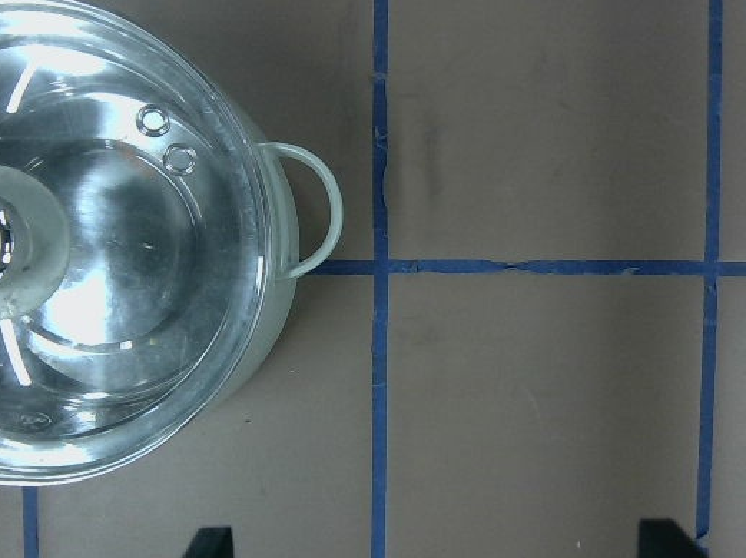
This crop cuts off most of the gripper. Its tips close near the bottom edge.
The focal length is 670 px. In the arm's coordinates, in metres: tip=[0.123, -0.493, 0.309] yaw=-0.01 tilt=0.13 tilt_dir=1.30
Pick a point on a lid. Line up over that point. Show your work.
Lid: at (95, 205)
Going straight down, the gripper lands at: (386, 387)
Gap right in the image ~ -0.178 m
Gap up in the image ~ 0.121 m
Image right, in the arm's axes = (cos(yaw), sin(yaw)) = (cos(-0.01), sin(-0.01)) = (1.000, -0.010)
Image up, in the arm's axes = (-sin(yaw), cos(yaw)) = (0.010, 1.000)
Move = gap right * image right + gap up * image up = -0.178 * (1.000, -0.010) + 0.121 * (0.010, 1.000) = (-0.177, 0.123) m
New position = tip + move = (0.123, -0.493) + (-0.177, 0.123) = (-0.054, -0.370) m
Distance to move = sqrt((-0.177)**2 + 0.123**2) = 0.216 m
Lined up before the move (within 0.02 m)? 0.216 >= 0.02, so no
